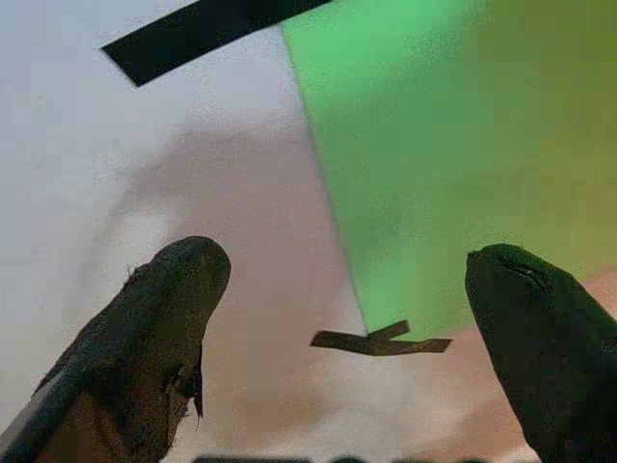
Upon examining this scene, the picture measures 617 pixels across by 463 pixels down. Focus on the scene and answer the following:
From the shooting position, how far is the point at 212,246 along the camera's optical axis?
0.09m

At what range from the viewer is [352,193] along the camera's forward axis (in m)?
0.20

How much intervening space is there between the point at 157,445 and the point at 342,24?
0.496 ft

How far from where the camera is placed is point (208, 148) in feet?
0.56

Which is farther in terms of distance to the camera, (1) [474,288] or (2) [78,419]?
(1) [474,288]

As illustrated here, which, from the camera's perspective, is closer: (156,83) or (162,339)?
(162,339)

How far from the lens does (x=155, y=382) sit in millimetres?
64

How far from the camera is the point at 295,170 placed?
7.43 inches

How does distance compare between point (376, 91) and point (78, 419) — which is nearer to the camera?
point (78, 419)

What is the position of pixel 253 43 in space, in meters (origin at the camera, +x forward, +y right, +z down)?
(0.148, -0.021, -0.073)

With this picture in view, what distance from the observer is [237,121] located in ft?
0.55

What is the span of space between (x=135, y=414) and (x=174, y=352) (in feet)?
0.04

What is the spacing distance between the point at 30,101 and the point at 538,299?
0.17 m

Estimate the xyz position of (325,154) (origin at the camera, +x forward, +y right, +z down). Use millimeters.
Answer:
(186, 8, -37)

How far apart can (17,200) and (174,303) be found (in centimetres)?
14.5

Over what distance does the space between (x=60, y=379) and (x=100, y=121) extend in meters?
0.13

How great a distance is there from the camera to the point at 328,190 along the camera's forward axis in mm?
199

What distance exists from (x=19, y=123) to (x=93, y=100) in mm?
30

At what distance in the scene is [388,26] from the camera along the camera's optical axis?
15.6 centimetres

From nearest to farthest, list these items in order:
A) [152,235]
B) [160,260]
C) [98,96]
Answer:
[160,260]
[98,96]
[152,235]

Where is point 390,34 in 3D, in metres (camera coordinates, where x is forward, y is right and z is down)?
(0.158, 0.034, -0.082)

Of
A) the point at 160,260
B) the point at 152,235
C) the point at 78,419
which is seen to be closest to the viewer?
the point at 78,419

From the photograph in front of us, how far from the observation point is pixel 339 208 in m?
0.21
